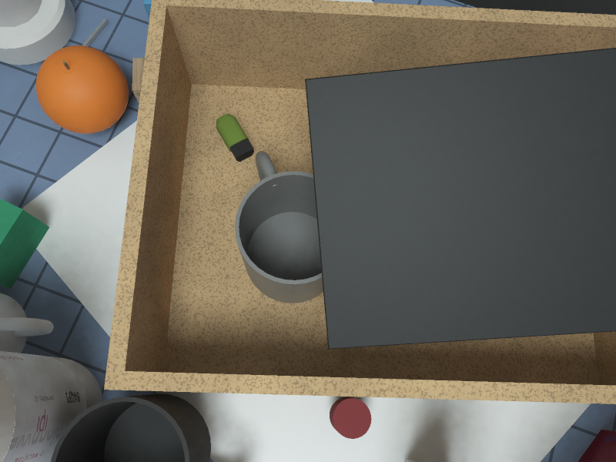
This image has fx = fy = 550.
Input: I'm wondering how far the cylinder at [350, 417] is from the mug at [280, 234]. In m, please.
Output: 0.169 metres
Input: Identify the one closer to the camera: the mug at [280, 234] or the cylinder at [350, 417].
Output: the cylinder
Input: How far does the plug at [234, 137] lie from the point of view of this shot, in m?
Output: 0.507 metres
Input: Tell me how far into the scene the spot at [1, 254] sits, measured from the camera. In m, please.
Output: 0.445 metres
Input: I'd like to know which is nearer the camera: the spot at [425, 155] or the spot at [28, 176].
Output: the spot at [425, 155]
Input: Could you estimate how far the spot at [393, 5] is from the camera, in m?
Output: 0.434 metres
